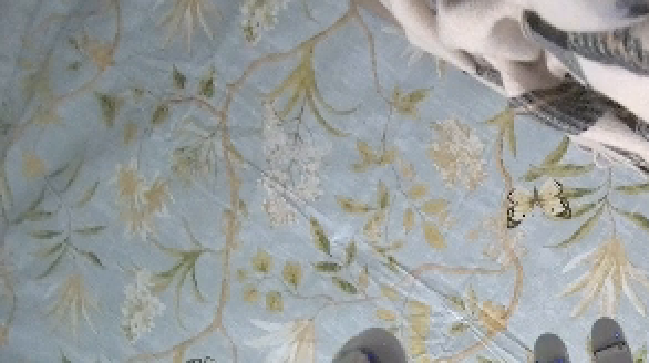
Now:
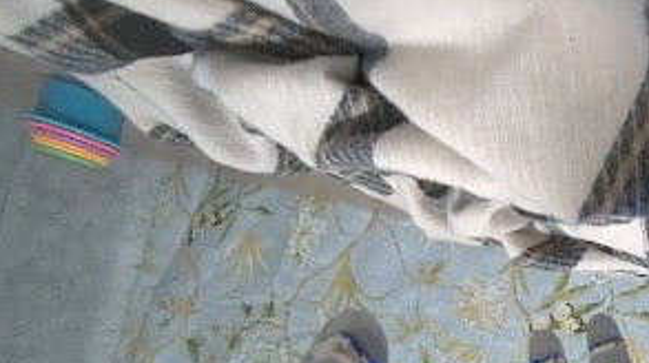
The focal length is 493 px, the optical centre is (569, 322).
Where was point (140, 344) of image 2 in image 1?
[41, 83]
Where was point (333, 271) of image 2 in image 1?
[290, 61]
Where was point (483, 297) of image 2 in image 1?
[463, 146]
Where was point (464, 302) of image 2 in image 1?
[439, 145]
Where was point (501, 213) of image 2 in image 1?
[507, 26]
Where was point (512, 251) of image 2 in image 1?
[511, 88]
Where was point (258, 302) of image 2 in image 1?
[193, 73]
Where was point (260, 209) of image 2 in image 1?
out of view
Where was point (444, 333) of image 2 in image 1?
[409, 174]
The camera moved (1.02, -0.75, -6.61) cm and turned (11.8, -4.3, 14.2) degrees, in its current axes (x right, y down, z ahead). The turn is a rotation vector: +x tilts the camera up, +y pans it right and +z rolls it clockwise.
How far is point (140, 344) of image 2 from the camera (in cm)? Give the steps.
In image 1: (41, 83)
Lens distortion: small, but non-square pixels can throw off triangulation
Depth by eye ≈ 89.0 cm
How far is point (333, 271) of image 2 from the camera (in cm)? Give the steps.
In image 1: (290, 61)
Lens distortion: small, but non-square pixels can throw off triangulation
Depth by eye ≈ 80.0 cm
